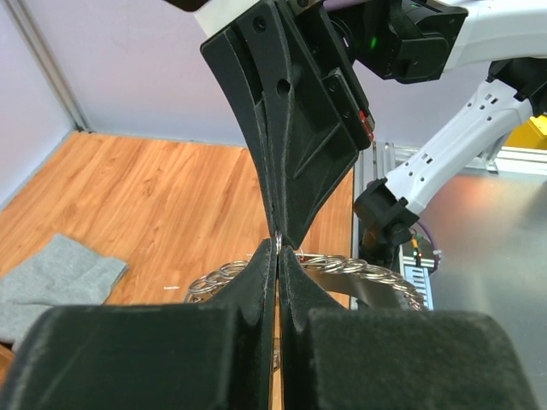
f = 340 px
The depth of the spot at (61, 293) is 0.529 meters.
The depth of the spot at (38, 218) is 0.660 meters.
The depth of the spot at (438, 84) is 0.676 meters.
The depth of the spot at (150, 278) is 0.571 meters.
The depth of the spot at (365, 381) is 0.030 meters.
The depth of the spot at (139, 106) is 0.827 meters.
